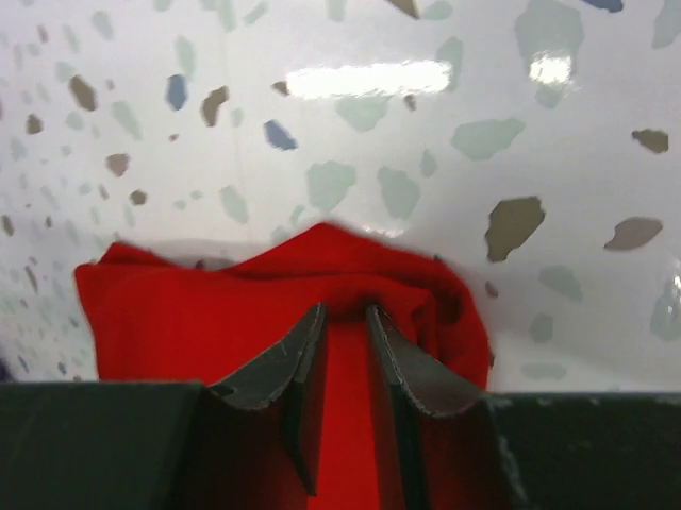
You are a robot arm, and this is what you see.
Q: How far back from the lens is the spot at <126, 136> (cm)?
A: 20.8
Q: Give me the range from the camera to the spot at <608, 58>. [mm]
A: 104
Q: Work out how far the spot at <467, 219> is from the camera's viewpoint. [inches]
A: 5.4
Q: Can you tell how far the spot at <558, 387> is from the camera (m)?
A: 0.143
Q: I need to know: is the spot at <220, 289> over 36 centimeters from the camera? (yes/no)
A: no
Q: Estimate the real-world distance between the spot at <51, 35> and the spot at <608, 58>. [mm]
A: 246
